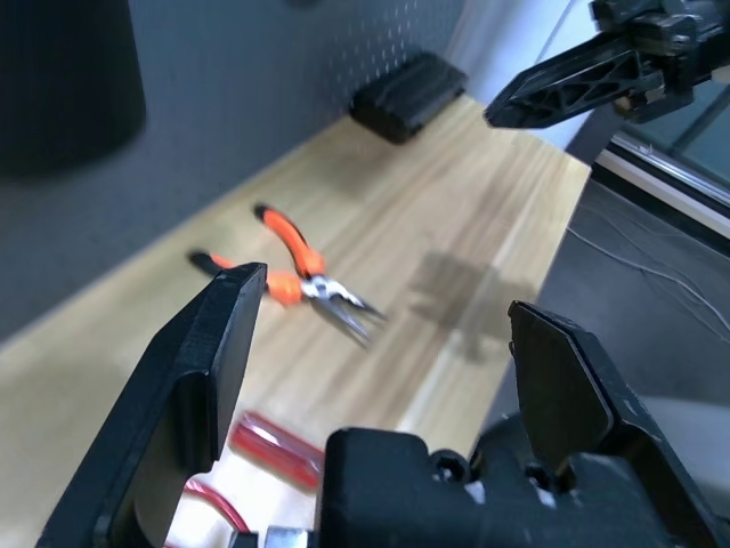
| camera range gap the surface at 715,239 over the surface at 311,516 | 1503 millimeters |
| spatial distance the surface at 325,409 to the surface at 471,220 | 264 millimeters |
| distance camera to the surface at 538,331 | 109 millimeters |
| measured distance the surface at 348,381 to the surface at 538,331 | 235 millimeters |
